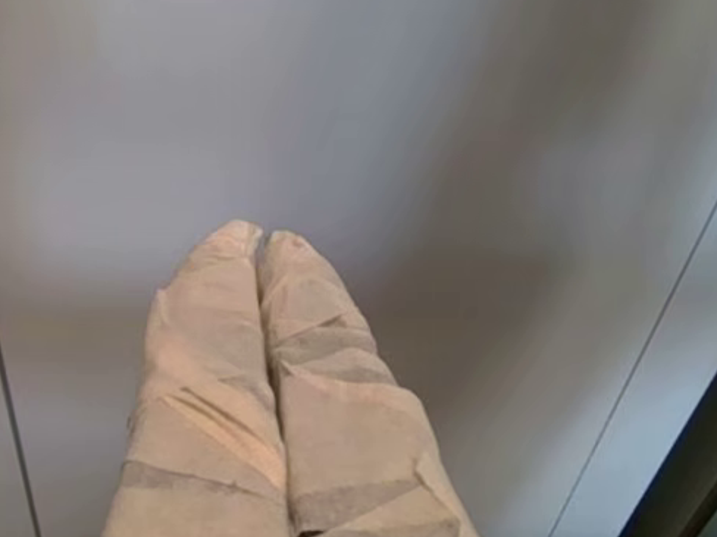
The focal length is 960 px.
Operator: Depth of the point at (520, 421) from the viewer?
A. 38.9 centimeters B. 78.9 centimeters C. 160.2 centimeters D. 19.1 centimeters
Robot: B
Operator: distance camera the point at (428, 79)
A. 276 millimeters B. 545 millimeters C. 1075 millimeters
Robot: B
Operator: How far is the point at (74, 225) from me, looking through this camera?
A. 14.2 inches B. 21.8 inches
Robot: B
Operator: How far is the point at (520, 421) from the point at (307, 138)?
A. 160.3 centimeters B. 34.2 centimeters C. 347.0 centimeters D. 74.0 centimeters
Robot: B
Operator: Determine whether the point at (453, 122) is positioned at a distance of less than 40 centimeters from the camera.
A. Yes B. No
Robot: B
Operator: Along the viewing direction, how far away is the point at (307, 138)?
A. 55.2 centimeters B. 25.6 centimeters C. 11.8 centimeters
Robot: A
